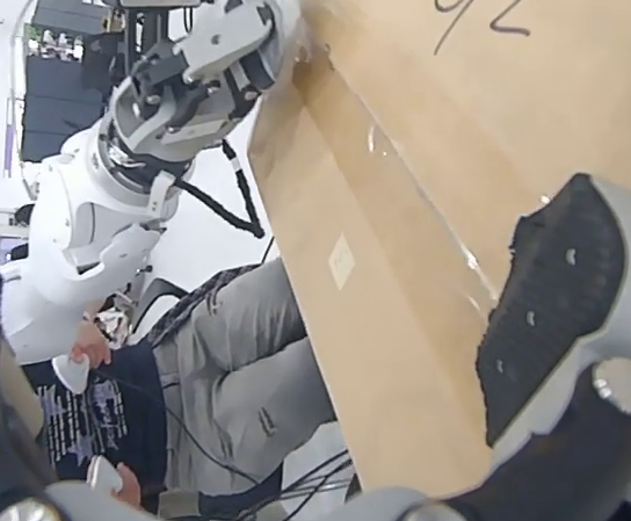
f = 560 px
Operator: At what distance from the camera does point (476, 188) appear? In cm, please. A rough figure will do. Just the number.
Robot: 18
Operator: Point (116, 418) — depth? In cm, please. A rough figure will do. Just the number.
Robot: 103
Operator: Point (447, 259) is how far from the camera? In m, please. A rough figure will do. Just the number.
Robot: 0.20
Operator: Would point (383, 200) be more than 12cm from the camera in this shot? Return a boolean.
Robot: true
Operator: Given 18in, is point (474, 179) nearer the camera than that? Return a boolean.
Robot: true
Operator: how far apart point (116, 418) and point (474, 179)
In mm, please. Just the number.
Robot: 994
